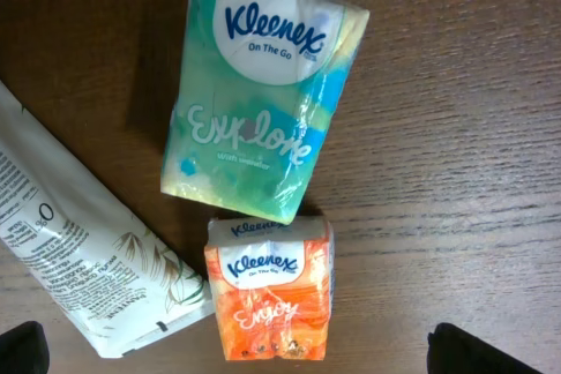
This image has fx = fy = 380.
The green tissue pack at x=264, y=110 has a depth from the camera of 4.6 inches.
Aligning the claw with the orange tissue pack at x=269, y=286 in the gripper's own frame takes 0.6 inches to the right and 1.2 inches down.
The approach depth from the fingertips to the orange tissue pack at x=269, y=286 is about 2.5 inches.
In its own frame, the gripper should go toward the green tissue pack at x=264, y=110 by 0.4 inches to the right and 2.0 inches up.
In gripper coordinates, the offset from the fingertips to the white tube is 2.7 inches to the left, 0.7 inches up and 1.9 inches forward.
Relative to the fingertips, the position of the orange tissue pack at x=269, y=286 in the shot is higher.
